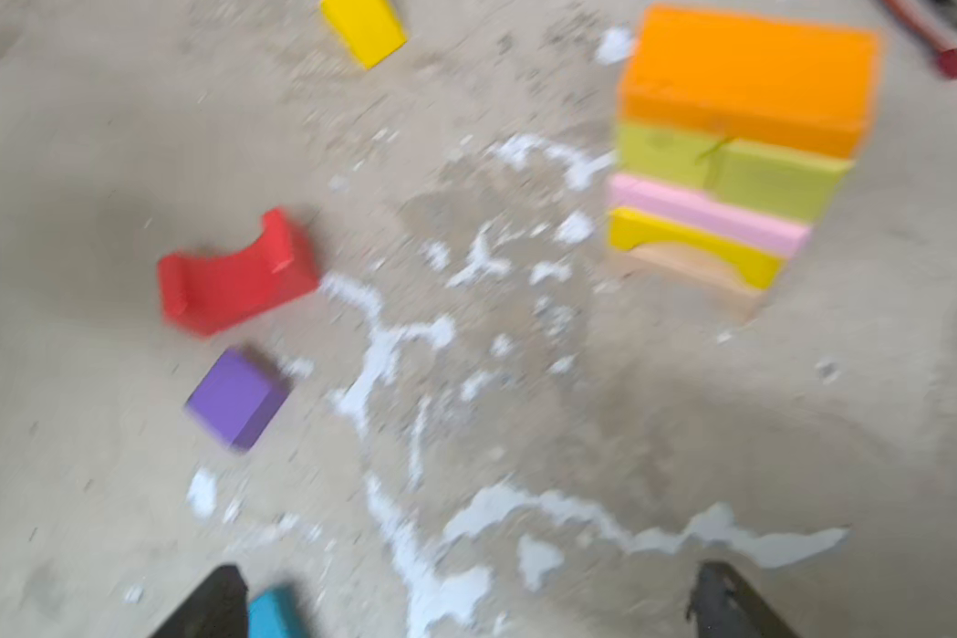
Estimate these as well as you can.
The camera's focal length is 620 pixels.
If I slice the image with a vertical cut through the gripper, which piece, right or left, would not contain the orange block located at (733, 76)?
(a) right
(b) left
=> b
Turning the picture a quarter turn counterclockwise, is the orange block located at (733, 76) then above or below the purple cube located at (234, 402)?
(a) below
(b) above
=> b
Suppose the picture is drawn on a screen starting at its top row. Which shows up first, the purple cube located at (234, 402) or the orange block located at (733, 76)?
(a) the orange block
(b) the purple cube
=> a
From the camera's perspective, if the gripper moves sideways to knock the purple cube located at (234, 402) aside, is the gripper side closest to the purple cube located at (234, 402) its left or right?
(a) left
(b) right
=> a
